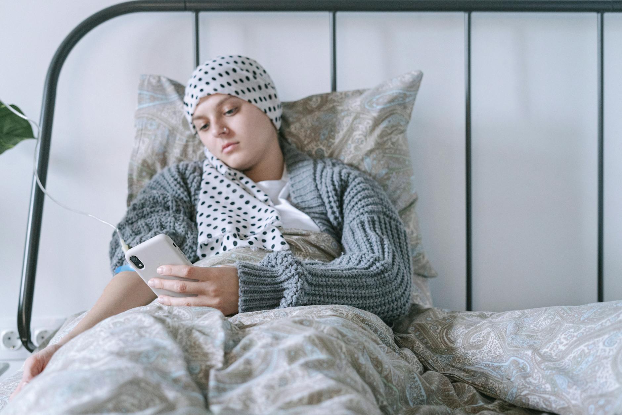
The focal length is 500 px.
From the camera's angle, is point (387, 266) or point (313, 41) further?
point (313, 41)

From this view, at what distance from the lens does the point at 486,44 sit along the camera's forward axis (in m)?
1.33

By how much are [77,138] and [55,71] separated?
18 centimetres

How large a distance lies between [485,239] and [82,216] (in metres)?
1.09

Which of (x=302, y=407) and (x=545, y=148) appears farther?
(x=545, y=148)

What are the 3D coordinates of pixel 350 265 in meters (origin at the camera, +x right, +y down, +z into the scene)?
(0.07, 0.10, 0.90)

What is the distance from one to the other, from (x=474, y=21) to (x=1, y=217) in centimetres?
137

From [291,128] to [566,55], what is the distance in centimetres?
76

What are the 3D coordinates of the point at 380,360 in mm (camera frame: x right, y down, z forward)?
(87, 190, 621)

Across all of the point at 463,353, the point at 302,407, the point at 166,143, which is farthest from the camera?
the point at 166,143

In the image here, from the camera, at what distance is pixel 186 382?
0.49m

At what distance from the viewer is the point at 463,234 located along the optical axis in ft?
4.46

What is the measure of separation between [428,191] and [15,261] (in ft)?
3.71

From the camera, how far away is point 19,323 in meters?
1.15

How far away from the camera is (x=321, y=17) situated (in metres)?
1.34

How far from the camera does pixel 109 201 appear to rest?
4.44 ft

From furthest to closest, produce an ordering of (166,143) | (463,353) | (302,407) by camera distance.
(166,143), (463,353), (302,407)

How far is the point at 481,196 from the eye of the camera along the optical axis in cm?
136

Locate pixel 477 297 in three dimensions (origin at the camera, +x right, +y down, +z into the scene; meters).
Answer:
(0.45, 0.25, 1.37)

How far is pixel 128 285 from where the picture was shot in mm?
889

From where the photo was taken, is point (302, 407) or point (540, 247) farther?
point (540, 247)

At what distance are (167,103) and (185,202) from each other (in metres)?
0.28

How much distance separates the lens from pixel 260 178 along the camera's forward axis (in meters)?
1.19
